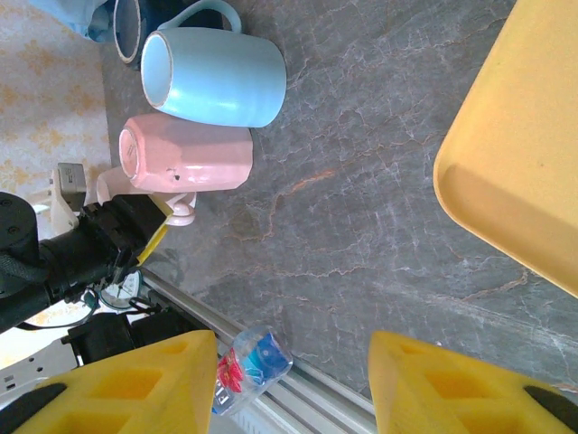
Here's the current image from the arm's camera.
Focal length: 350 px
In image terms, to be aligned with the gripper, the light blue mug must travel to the right.
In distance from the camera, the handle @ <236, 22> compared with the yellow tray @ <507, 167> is farther.
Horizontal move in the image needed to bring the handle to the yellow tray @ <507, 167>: right.
